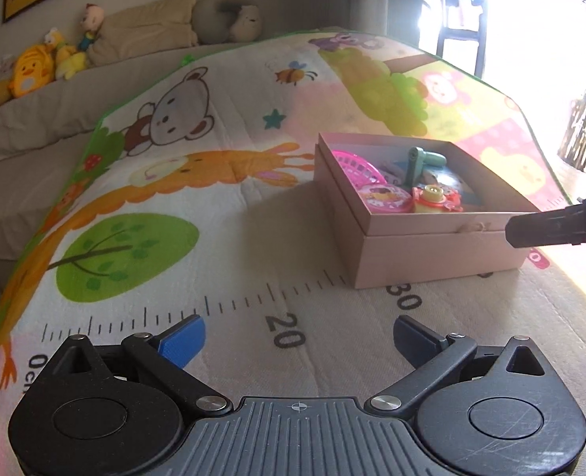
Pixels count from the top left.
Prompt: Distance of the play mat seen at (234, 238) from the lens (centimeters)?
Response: Approx. 28.3 centimetres.

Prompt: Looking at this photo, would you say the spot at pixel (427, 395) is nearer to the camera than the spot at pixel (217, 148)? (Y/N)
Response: Y.

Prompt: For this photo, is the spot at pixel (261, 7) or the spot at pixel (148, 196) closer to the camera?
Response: The spot at pixel (148, 196).

